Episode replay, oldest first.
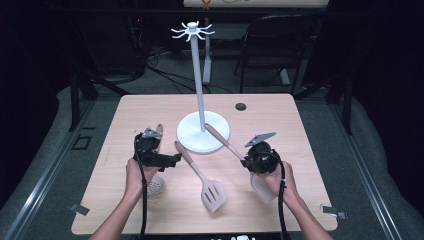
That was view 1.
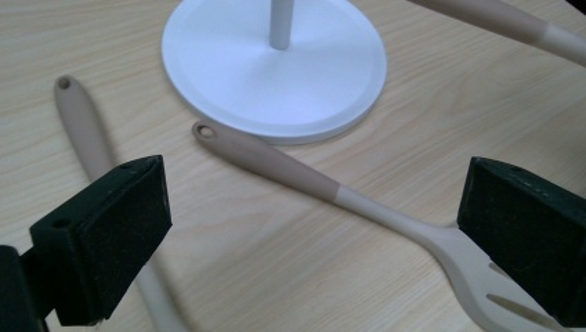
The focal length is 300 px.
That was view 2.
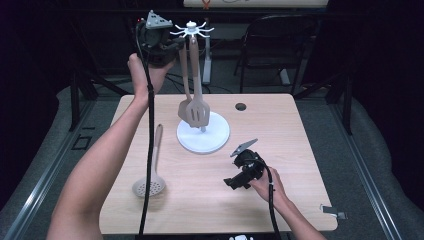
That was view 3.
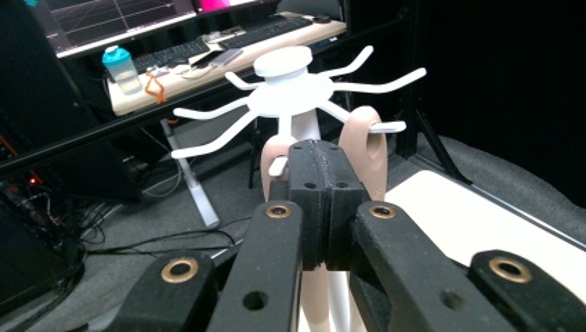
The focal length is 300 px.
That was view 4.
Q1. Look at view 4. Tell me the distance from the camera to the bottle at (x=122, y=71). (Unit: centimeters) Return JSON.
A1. {"estimate_cm": 107.0}

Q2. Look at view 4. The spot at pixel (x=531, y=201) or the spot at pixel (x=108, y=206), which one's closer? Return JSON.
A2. {"estimate": "spot at pixel (x=531, y=201)"}

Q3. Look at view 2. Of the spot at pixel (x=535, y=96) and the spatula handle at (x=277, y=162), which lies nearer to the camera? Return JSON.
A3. {"estimate": "spatula handle at (x=277, y=162)"}

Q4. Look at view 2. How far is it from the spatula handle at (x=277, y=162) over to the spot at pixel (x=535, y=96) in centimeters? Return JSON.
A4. {"estimate_cm": 29.3}

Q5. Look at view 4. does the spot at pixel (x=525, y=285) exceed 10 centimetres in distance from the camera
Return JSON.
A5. {"estimate": false}

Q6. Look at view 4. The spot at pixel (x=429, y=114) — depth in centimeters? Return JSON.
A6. {"estimate_cm": 162.6}

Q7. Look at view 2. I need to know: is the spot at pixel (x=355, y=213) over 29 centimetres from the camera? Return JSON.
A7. {"estimate": false}

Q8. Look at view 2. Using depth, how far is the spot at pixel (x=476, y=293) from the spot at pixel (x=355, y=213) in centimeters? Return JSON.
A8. {"estimate_cm": 9.9}

